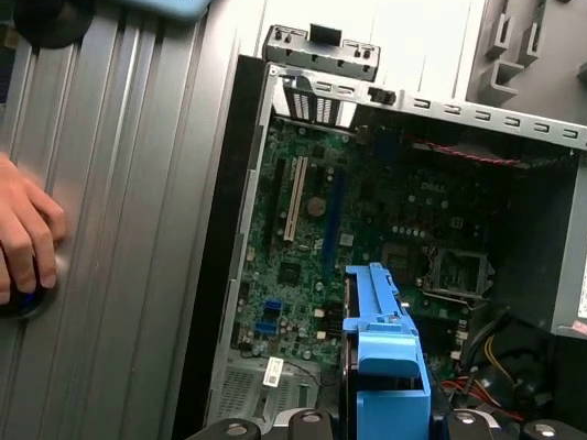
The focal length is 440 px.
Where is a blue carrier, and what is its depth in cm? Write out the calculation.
Pixel: (387, 388)
Edge pixels: (356, 374), (425, 367)
Apparent span = √((425 - 356)² + (374 - 367)²) = 69 px
Actual span ≈ 1.9 cm
Depth = focal length × actual span / apparent span = 440 × 1.9 / 69 = 12.1 cm
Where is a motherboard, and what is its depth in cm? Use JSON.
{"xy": [332, 246], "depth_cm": 44.9}
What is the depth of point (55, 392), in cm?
44.8
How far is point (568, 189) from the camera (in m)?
0.335
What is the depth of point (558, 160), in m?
0.357
